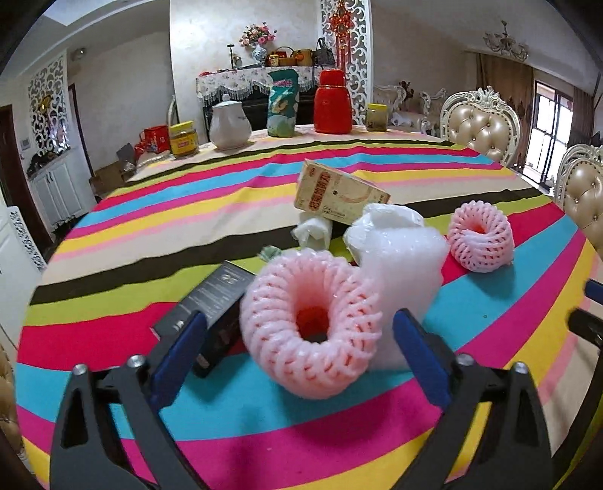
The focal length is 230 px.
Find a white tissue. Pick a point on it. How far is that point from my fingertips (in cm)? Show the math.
Where the fingertips would meet: pixel (300, 308), depth ≈ 13.1 cm
White tissue: pixel (312, 233), depth ≈ 23.4 cm
Ahead = object depth - fingertip depth = 23.4 - 13.1 = 10.3 cm
Right of the fingertips ≈ 1.2 cm
Down from the fingertips ≈ -4.9 cm
Total distance = √(ahead² + right² + down²) = √(10.3² + 1.2² + (-4.9)²) = 11.5 cm
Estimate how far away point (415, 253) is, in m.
0.12
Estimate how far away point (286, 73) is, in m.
0.58
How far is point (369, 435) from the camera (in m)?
0.11
